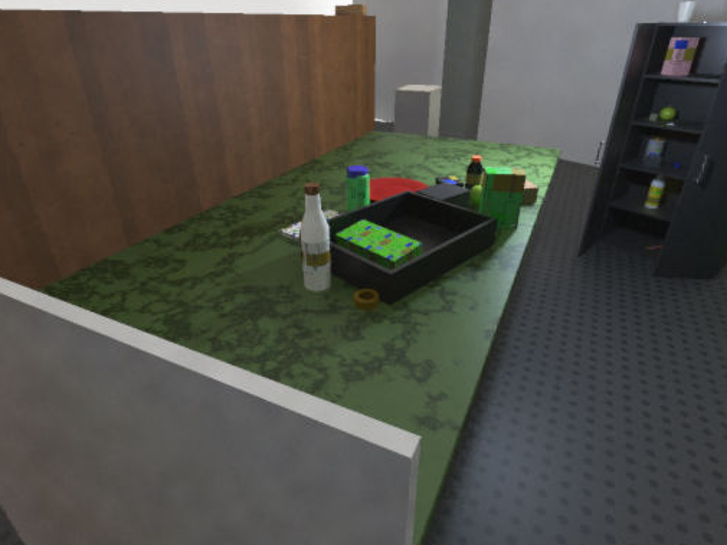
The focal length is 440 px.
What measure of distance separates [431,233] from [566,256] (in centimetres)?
159.9

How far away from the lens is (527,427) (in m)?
1.469

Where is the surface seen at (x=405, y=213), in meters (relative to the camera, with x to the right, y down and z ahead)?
(0.125, -0.178, 1.319)

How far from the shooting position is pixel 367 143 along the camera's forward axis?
2114 millimetres

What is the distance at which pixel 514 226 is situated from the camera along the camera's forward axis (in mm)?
1234

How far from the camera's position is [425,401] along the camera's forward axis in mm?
690

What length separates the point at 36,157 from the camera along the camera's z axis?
908 millimetres

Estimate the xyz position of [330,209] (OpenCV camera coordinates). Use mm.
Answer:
(-103, -199, 1378)

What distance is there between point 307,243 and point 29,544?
3.257 feet

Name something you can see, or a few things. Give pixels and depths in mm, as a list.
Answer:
- bottle (315,242): 907 mm
- jar (357,187): 1286 mm
- box (379,245): 1054 mm

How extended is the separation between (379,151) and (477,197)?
29.51 inches

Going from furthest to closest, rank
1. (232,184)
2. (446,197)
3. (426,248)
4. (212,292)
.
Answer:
(232,184), (446,197), (426,248), (212,292)

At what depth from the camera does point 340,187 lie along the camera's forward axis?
155.4 cm

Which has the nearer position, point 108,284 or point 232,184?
point 108,284

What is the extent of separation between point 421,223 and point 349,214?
0.773ft

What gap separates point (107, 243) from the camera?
3.605 feet

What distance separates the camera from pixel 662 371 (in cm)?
169.3

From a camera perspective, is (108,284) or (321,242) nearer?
(321,242)
